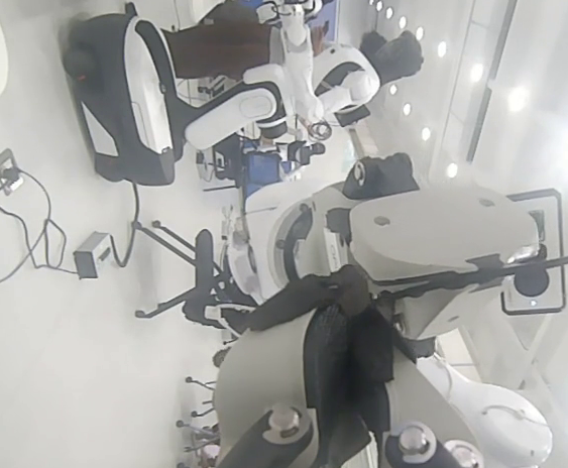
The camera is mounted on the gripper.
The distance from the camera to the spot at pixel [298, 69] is 6.7 ft.
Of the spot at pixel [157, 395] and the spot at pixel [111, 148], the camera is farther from the spot at pixel [157, 395].
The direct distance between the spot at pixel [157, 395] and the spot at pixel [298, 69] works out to 7.8 ft.
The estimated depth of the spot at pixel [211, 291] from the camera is 10.7 ft.
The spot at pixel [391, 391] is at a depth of 0.3 ft.
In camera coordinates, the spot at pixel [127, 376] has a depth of 9.0 ft.
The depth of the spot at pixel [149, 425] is 9.9 ft.
